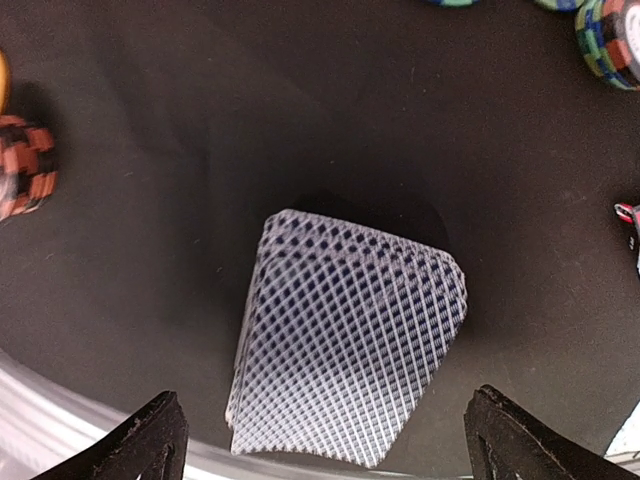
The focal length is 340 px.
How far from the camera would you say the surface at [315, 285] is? About 9.5 cm.
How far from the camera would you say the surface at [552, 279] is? About 11.6 cm.
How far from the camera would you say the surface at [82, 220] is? About 11.4 cm.
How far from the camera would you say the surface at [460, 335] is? About 12.3 cm.
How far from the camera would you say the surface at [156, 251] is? About 11.6 cm.
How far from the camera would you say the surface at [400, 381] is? About 10.3 cm.
